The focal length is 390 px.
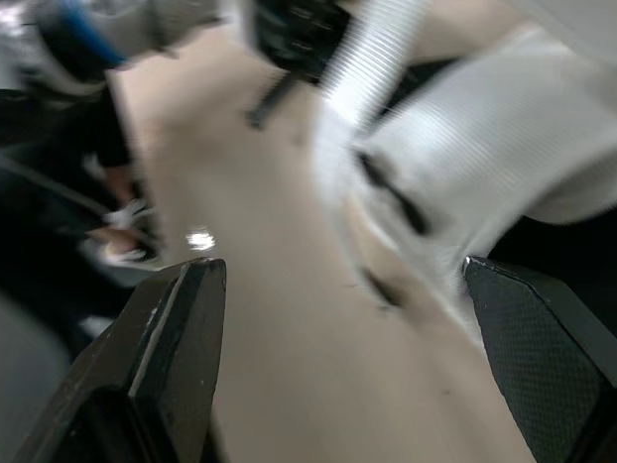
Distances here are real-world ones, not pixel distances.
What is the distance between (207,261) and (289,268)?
0.327 feet

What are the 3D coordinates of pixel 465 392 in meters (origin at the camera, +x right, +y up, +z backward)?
(0.051, -0.052, -0.127)

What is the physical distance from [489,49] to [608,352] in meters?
0.17

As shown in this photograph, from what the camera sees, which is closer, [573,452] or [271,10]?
[573,452]

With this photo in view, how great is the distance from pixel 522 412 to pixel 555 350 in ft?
0.06

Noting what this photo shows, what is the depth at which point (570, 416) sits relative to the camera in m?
0.06

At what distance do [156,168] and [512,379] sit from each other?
26.0 cm

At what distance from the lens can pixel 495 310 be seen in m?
0.09

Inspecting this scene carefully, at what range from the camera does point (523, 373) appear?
0.08m

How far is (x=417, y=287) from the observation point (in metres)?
0.15

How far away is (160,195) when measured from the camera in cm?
26.0

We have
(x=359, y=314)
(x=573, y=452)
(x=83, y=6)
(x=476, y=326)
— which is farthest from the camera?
(x=83, y=6)

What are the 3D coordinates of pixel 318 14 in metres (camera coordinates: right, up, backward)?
(0.005, 0.101, -0.181)

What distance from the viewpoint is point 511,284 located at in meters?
0.08

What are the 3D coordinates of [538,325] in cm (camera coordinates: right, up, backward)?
(4.2, -1.7, -7.1)

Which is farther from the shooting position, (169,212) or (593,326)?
(169,212)

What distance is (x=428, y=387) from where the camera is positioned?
13.3cm

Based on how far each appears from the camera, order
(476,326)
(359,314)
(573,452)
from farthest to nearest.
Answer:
(359,314), (476,326), (573,452)

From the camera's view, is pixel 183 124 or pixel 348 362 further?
pixel 183 124

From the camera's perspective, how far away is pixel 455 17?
212 mm

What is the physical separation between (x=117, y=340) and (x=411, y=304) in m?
0.11

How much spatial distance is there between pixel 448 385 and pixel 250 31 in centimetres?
18.3

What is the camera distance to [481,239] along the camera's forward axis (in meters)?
0.11
